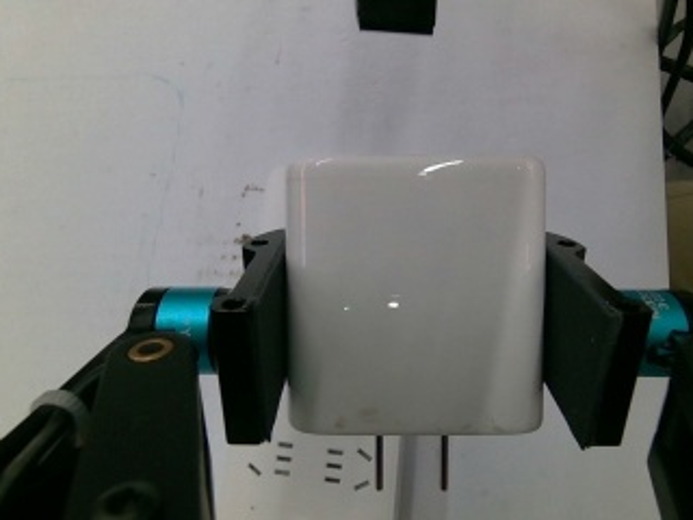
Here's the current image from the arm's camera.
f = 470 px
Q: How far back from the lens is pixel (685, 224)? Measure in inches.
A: ~15.3 inches.
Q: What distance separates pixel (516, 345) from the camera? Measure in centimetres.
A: ~8.5 centimetres.
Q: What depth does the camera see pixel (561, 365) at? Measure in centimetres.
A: ~8.3 centimetres.
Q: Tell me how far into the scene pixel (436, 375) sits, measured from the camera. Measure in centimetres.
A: ~8.7 centimetres.
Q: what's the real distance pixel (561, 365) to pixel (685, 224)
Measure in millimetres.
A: ~397 millimetres.
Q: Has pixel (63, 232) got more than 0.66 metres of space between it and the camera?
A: No.
